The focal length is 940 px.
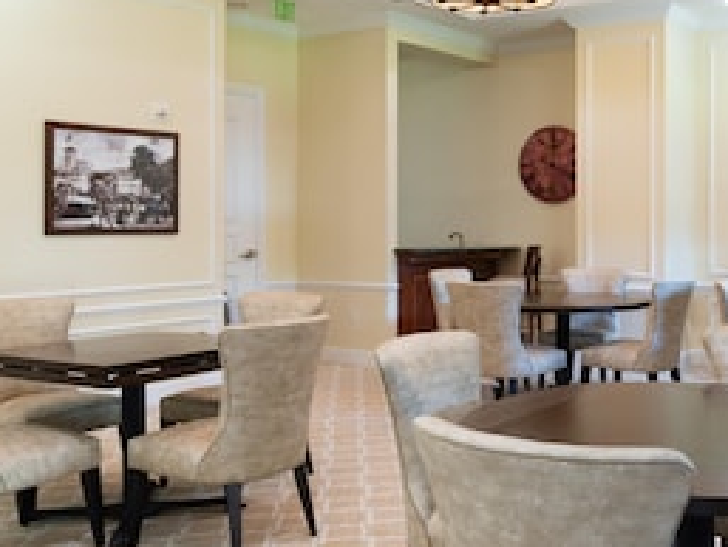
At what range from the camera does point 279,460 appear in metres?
3.71

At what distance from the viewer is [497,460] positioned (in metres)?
1.54

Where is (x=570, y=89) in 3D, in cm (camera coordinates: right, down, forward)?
(185, -164, 809)

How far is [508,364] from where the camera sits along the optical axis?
528 cm

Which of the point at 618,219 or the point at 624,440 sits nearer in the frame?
the point at 624,440

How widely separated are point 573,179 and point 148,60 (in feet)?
12.1

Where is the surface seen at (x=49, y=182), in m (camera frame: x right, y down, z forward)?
(-1.81, -0.55, 5.93)

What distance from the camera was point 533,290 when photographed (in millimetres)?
6296

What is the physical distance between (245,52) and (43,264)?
2736 mm

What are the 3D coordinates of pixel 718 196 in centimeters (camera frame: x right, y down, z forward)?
(289, -62, 727)

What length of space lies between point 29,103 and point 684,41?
4725 millimetres

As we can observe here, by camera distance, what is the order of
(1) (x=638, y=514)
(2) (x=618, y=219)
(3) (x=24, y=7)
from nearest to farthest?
(1) (x=638, y=514) → (3) (x=24, y=7) → (2) (x=618, y=219)

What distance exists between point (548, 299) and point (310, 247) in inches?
118

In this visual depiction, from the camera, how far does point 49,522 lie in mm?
4220

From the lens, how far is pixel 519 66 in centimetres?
844

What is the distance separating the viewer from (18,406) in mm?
4498

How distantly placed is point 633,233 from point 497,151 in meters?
1.86

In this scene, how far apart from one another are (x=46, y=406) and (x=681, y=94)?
5126 millimetres

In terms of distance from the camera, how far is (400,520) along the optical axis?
4.02 m

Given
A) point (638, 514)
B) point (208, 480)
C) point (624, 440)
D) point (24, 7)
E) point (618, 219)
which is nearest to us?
point (638, 514)

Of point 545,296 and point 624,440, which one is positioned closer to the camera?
point 624,440

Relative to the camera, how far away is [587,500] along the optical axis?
148 cm

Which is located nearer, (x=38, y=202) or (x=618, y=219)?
(x=38, y=202)
